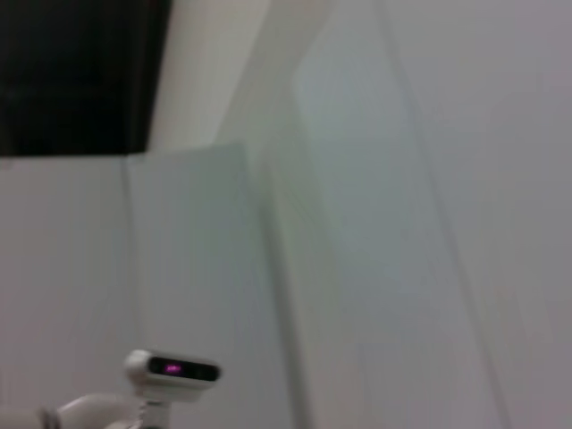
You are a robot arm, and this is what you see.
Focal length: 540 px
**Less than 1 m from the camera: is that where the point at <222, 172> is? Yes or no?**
no

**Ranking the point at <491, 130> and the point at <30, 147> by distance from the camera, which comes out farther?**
Of the point at <491, 130> and the point at <30, 147>, the one with the larger depth is the point at <30, 147>.

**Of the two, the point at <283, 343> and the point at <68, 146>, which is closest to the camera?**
Between the point at <283, 343> and the point at <68, 146>, the one more in the foreground is the point at <283, 343>.

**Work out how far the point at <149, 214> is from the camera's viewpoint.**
Along the camera's viewing axis, the point at <149, 214> is 1.58 m out.

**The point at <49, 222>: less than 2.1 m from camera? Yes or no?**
yes

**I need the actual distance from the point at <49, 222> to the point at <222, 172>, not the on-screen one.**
distance from the point at <49, 222> to the point at <222, 172> is roughly 0.50 m

